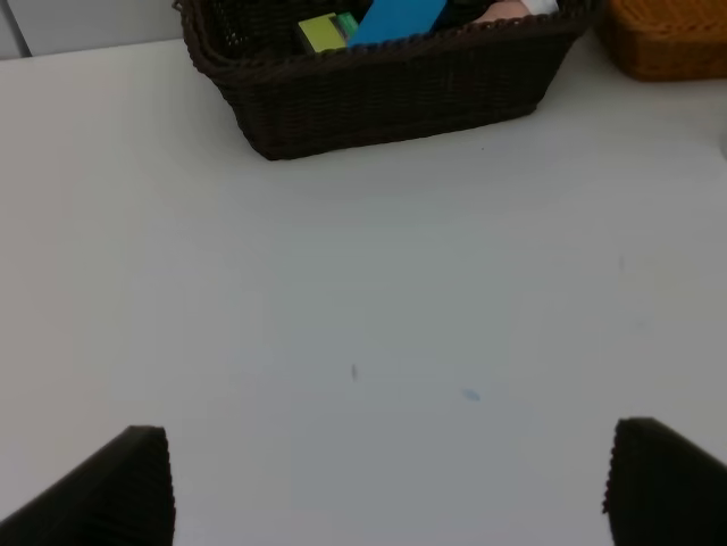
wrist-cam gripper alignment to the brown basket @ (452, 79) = Right by 0.058 m, then up by 0.013 m
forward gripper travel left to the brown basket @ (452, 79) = 0.404 m
